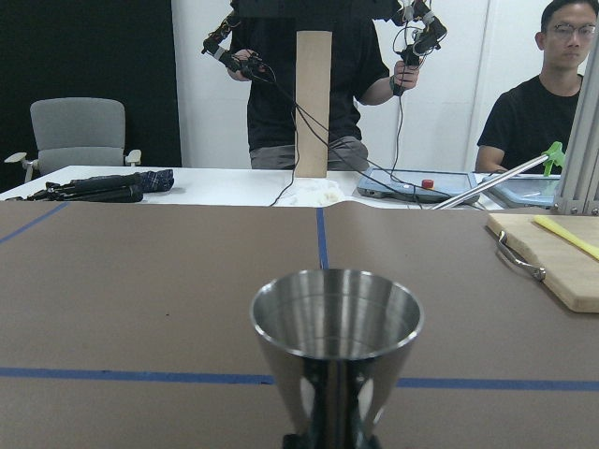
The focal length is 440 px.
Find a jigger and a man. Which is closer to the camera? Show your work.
Jigger: pixel (348, 360), depth ≈ 16.9 cm
Man: pixel (531, 116), depth ≈ 162.5 cm
Comparison: 16.9 < 162.5
Answer: jigger
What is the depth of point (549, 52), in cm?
157.3
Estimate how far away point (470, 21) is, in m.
2.31
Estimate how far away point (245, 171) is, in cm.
133.4
